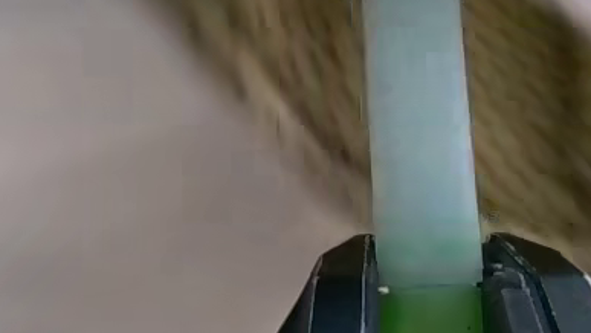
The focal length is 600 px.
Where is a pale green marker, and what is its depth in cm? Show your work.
Pixel: (416, 138)
Edge pixels: (375, 230), (478, 223)
Size in pixels = sqrt((478 - 375)**2 + (230 - 223)**2) = 103 px
True size ~ 1.5 cm
Distance from the camera = focal length * true size / size in pixels = 600 * 1.5 / 103 = 8.7 cm
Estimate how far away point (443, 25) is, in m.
0.09
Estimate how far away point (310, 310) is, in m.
0.07
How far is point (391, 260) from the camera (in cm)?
8.6
